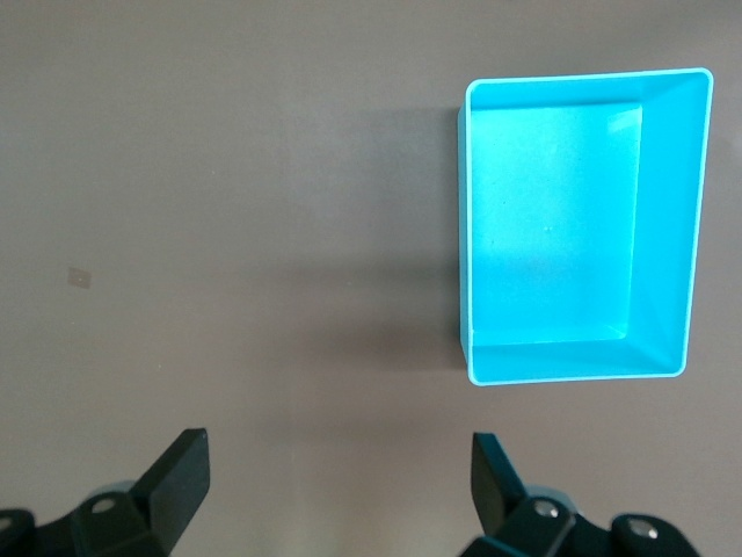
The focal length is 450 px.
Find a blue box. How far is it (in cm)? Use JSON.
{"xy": [581, 167], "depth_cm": 54.9}
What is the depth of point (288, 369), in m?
0.604
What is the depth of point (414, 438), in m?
0.622
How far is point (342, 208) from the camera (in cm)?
56.1
